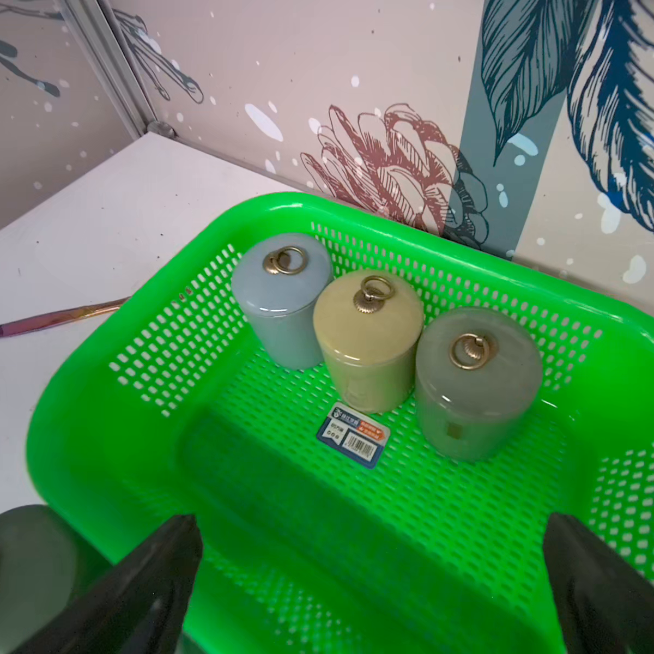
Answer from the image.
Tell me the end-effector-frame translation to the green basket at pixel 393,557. right by 1.7 centimeters, then down by 16.3 centimeters, then forward by 9.9 centimeters
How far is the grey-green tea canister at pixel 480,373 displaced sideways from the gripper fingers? right by 6.8 centimeters
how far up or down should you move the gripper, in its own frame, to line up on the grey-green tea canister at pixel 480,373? down by 3.9 centimeters
